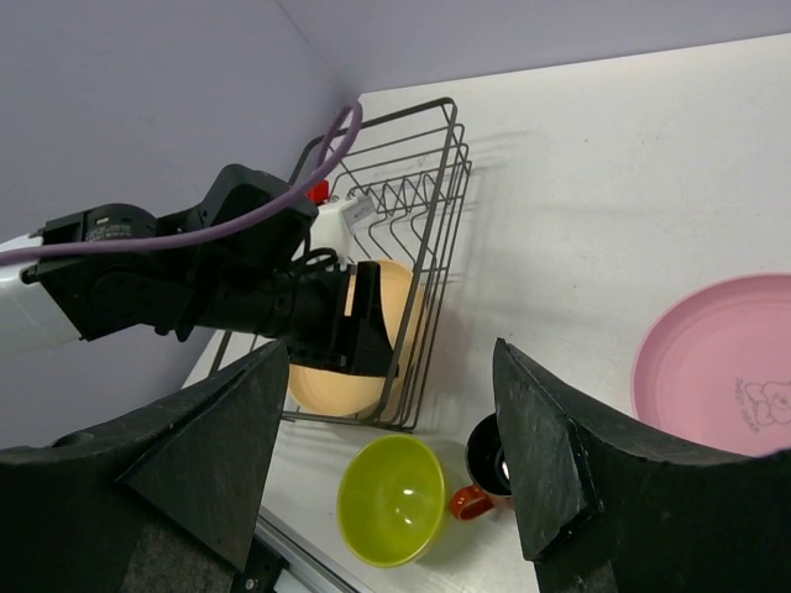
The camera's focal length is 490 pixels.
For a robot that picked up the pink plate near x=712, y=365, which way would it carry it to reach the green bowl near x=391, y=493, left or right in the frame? left
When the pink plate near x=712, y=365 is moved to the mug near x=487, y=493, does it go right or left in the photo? left
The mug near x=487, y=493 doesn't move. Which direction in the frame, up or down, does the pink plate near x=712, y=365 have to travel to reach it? down
